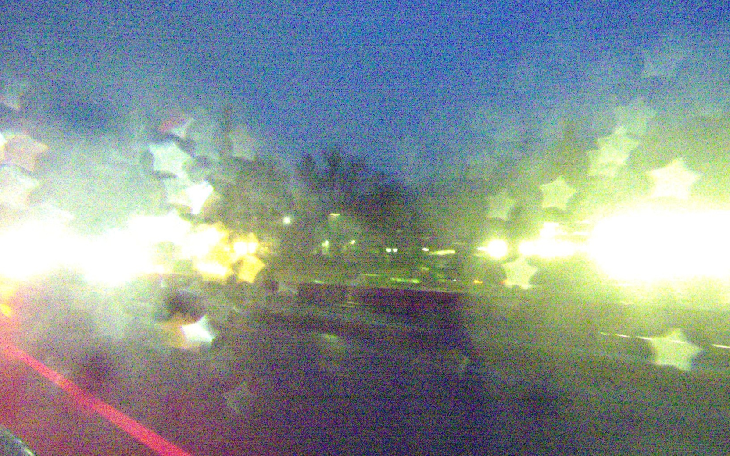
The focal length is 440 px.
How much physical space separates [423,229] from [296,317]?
3614 centimetres

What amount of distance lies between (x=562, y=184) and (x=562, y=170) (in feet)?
4.52

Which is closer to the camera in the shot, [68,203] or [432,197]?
[432,197]

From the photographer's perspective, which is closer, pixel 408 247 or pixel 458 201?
pixel 458 201

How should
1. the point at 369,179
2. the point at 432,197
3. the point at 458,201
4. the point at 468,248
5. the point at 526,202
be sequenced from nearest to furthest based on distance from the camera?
the point at 526,202, the point at 468,248, the point at 458,201, the point at 432,197, the point at 369,179

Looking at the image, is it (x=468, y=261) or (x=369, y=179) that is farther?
(x=369, y=179)

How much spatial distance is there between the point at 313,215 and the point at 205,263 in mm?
20406

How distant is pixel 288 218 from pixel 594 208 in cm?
4208

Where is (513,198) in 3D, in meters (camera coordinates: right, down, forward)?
(15.51, -2.94, 45.46)

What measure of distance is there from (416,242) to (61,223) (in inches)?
1929

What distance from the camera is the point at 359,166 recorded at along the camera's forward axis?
76.5 metres

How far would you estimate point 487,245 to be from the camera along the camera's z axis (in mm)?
48115

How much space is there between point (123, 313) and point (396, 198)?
54.4 meters

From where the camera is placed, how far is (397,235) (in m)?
65.4

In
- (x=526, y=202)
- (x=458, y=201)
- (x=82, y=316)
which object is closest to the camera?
(x=82, y=316)

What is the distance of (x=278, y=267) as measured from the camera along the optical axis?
56169 mm

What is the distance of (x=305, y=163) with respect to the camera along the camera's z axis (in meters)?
75.2

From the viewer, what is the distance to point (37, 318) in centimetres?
1005

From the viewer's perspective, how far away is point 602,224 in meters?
38.6

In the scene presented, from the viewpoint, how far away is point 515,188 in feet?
150

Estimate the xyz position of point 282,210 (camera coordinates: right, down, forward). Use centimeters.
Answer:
(-1192, -249, 6413)

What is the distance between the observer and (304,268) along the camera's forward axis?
171 feet

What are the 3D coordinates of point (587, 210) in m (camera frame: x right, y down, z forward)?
(19.82, -1.50, 38.45)
